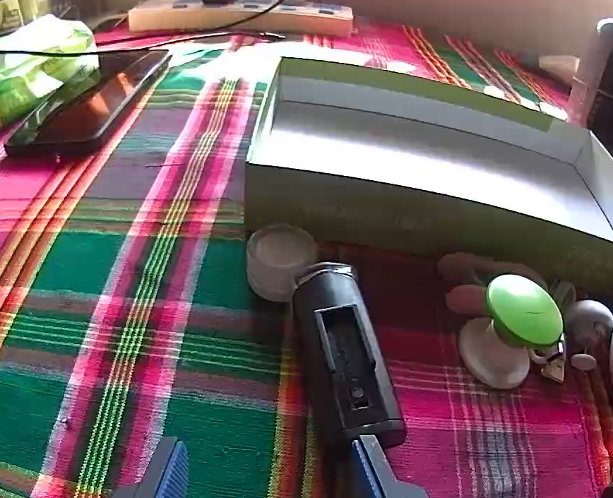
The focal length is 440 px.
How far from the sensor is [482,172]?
26.2 cm

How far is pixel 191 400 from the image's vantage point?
13.4 centimetres

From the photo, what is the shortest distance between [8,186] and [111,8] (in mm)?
499

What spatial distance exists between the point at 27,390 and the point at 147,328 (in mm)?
52

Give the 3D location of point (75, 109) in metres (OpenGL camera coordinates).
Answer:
(-0.155, 0.104, -0.262)

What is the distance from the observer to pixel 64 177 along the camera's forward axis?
0.22 metres

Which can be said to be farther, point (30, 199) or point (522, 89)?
point (522, 89)

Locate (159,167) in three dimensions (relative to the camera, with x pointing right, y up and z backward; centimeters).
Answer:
(-7.9, 4.7, -22.9)

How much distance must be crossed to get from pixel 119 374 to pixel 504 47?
68.1 centimetres

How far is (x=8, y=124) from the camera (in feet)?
0.85

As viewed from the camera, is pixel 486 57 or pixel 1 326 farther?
pixel 486 57

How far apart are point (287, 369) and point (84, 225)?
0.12 m

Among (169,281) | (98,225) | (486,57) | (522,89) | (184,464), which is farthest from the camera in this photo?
(486,57)

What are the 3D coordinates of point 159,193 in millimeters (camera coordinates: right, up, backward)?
(-73, 30, -211)

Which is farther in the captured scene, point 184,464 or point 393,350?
point 393,350

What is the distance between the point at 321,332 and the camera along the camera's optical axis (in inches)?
5.31

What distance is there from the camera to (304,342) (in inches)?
5.46

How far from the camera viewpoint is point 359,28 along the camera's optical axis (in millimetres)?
496

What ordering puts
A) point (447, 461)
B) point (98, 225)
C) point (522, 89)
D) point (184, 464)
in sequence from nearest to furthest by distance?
1. point (184, 464)
2. point (447, 461)
3. point (98, 225)
4. point (522, 89)

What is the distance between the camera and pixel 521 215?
6.75 inches

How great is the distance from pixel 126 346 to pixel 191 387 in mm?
31

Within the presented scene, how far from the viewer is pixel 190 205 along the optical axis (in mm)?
205

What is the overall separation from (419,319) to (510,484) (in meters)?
0.07
